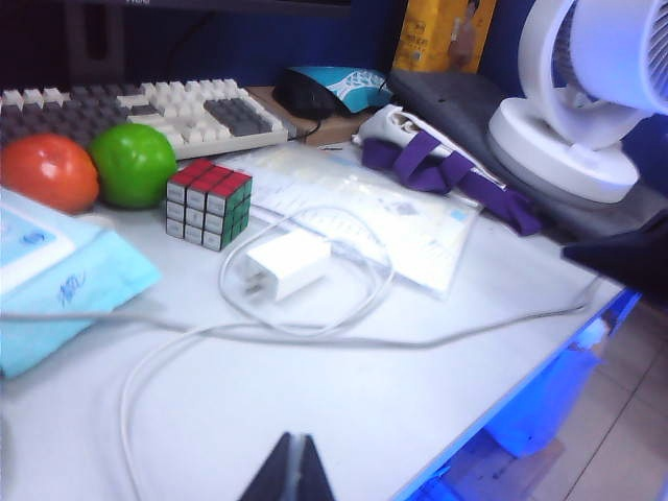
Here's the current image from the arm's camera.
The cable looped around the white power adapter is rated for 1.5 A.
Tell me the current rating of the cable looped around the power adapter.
The cable is rated for 1.5 A.
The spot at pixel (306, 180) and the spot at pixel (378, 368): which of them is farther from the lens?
The spot at pixel (306, 180)
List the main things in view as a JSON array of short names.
["keyboard", "red round fruit-like object", "green round fruit-like object", "puzzle cube", "white power adapter", "pale cables", "computer mouse", "purple and white strapped item", "white fan", "light blue soft packet", "flat clear packet", "yellow package", "white desk"]
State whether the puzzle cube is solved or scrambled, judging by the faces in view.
Solved, on the visible faces
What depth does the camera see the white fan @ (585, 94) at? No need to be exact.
Approximately 615 millimetres
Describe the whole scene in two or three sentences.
A white desk holds a keyboard, a red and a green round fruit-like object, a puzzle cube, and a white power adapter with pale cables looped around it. Toward the back are a teal and black computer mouse, a purple and white strapped item, and a white fan, while a light blue soft packet sits at the left. The tip of a dark gripper shows at the bottom edge, and a tiled floor is visible at the lower right.
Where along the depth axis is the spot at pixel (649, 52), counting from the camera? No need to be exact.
Approximately 480 millimetres
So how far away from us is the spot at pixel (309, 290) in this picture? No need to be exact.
Approximately 427 millimetres
